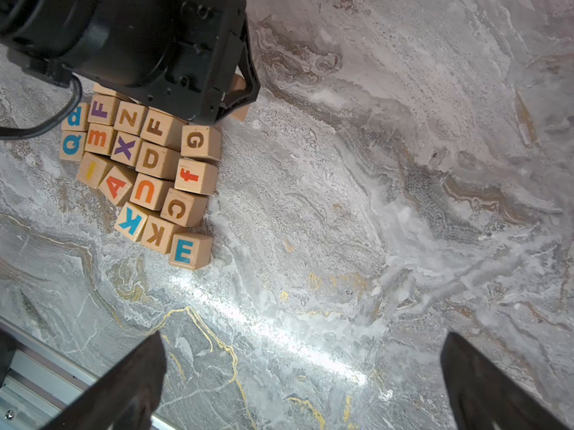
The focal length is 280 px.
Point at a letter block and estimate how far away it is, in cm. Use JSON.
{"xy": [186, 206], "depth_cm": 28.0}
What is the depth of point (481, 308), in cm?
26.1
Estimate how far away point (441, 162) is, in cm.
27.6
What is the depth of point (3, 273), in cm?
34.1
